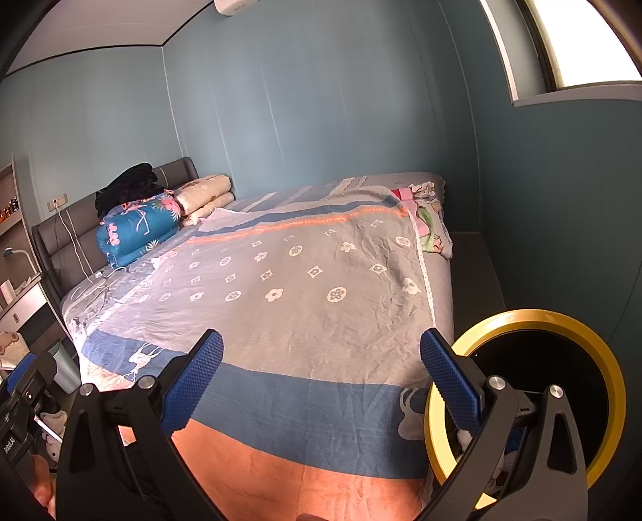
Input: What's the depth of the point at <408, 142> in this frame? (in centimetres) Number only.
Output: 145.8
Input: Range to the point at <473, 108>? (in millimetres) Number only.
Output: 1119
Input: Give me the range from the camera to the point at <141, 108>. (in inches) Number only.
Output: 65.8
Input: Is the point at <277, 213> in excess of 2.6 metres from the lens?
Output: nope
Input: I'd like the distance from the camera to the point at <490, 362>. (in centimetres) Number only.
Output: 25.6
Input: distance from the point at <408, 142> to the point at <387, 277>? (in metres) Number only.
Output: 1.324
